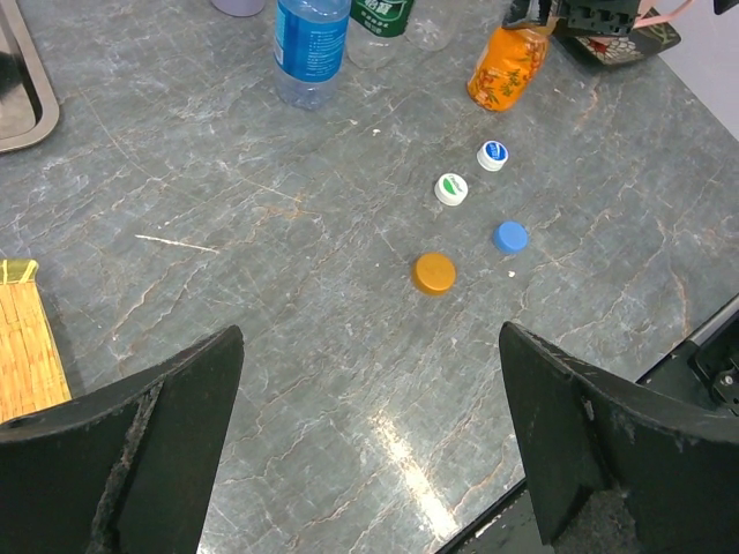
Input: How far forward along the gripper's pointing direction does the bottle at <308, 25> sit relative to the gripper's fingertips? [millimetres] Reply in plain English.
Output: That'd be 315 mm.
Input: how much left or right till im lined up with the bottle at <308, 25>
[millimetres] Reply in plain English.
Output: Close to 53 mm to the left.
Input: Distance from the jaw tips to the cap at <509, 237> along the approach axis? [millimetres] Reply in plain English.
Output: The cap at <509, 237>: 237 mm.
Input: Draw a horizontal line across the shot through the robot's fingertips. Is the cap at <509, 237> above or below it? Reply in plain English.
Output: In the shot, the cap at <509, 237> is above the robot's fingertips.
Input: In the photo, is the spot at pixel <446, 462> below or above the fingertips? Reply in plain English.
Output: In the photo, the spot at pixel <446, 462> is below the fingertips.
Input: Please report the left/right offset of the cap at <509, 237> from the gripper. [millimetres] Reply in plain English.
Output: 135 mm to the right, more or less.
